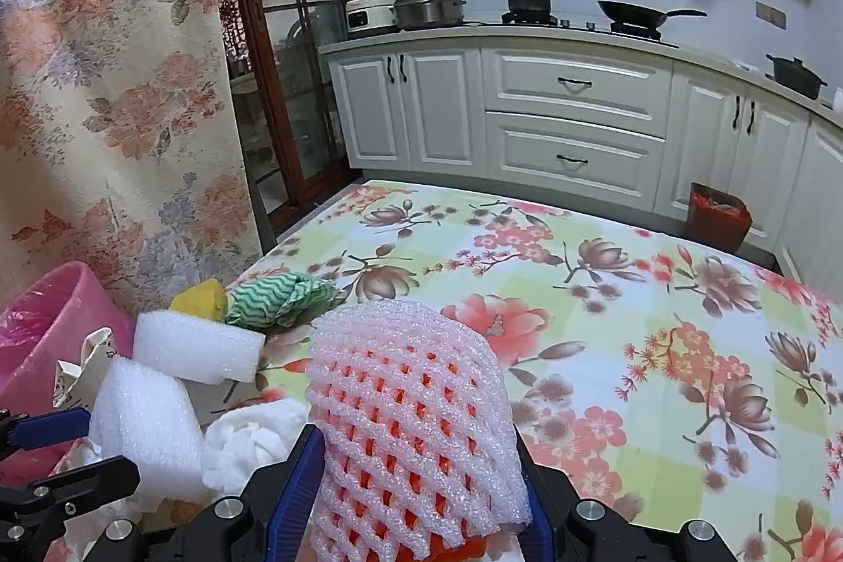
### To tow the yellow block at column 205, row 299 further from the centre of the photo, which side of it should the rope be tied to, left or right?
Left.

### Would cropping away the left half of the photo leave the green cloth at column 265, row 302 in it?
No.

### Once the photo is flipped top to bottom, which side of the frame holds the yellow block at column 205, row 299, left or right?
Left.

